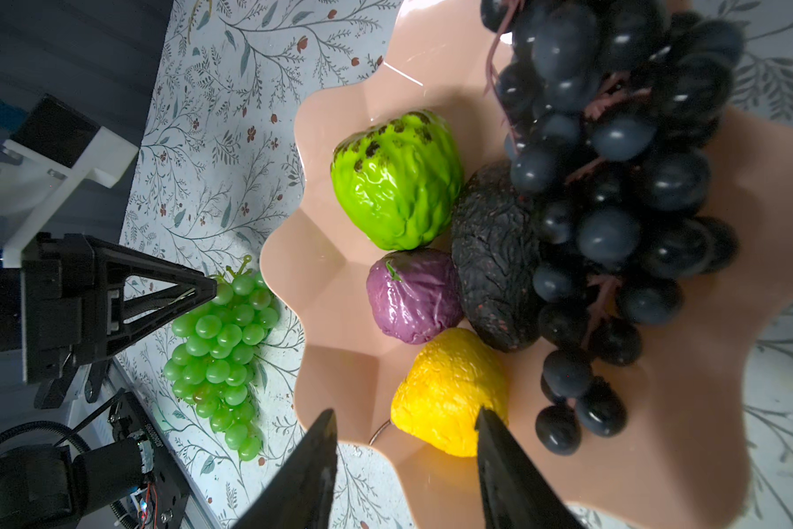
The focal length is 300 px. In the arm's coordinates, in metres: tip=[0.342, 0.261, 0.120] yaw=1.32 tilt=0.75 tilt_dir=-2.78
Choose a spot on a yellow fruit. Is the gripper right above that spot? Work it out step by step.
Yellow fruit: at (445, 389)
Where the gripper would land: (455, 394)
Gap right in the picture ~ -0.004 m
Gap up in the picture ~ 0.002 m
Picture right, in the arm's axes = (cos(yaw), sin(yaw)) = (cos(1.32), sin(1.32)) = (0.248, 0.969)
Picture up, in the arm's axes = (-sin(yaw), cos(yaw)) = (-0.969, 0.248)
Move = gap right * picture right + gap up * picture up = -0.004 * (0.248, 0.969) + 0.002 * (-0.969, 0.248) = (-0.003, -0.003) m
Goal = tip + move = (0.342, 0.261) + (-0.003, -0.003) = (0.339, 0.258) m
Length of the move = sqrt((-0.003)**2 + (-0.003)**2) = 0.004 m
Lined up (within 0.02 m)? 0.004 < 0.02, so yes
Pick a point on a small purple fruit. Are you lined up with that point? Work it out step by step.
Small purple fruit: at (413, 297)
Where the gripper would land: (455, 394)
Gap right in the picture ~ -0.027 m
Gap up in the picture ~ 0.040 m
Picture right, in the arm's axes = (cos(yaw), sin(yaw)) = (cos(1.32), sin(1.32)) = (0.248, 0.969)
Picture up, in the arm's axes = (-sin(yaw), cos(yaw)) = (-0.969, 0.248)
Move = gap right * picture right + gap up * picture up = -0.027 * (0.248, 0.969) + 0.040 * (-0.969, 0.248) = (-0.045, -0.016) m
Goal = tip + move = (0.342, 0.261) + (-0.045, -0.016) = (0.297, 0.245) m
Length of the move = sqrt((-0.045)**2 + (-0.016)**2) = 0.048 m
Lined up (within 0.02 m)? 0.048 >= 0.02, so no
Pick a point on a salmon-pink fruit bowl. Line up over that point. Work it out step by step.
Salmon-pink fruit bowl: at (331, 255)
Where the gripper would land: (455, 394)
Gap right in the picture ~ -0.101 m
Gap up in the picture ~ 0.066 m
Picture right, in the arm's axes = (cos(yaw), sin(yaw)) = (cos(1.32), sin(1.32)) = (0.248, 0.969)
Picture up, in the arm's axes = (-sin(yaw), cos(yaw)) = (-0.969, 0.248)
Move = gap right * picture right + gap up * picture up = -0.101 * (0.248, 0.969) + 0.066 * (-0.969, 0.248) = (-0.089, -0.082) m
Goal = tip + move = (0.342, 0.261) + (-0.089, -0.082) = (0.253, 0.179) m
Length of the move = sqrt((-0.089)**2 + (-0.082)**2) = 0.121 m
Already lined up (within 0.02 m)? 0.121 >= 0.02, so no
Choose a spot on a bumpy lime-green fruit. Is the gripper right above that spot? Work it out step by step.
Bumpy lime-green fruit: at (397, 182)
Where the gripper would land: (455, 394)
Gap right in the picture ~ -0.024 m
Gap up in the picture ~ 0.090 m
Picture right, in the arm's axes = (cos(yaw), sin(yaw)) = (cos(1.32), sin(1.32)) = (0.248, 0.969)
Picture up, in the arm's axes = (-sin(yaw), cos(yaw)) = (-0.969, 0.248)
Move = gap right * picture right + gap up * picture up = -0.024 * (0.248, 0.969) + 0.090 * (-0.969, 0.248) = (-0.093, -0.001) m
Goal = tip + move = (0.342, 0.261) + (-0.093, -0.001) = (0.249, 0.260) m
Length of the move = sqrt((-0.093)**2 + (-0.001)**2) = 0.093 m
Lined up (within 0.02 m)? 0.093 >= 0.02, so no
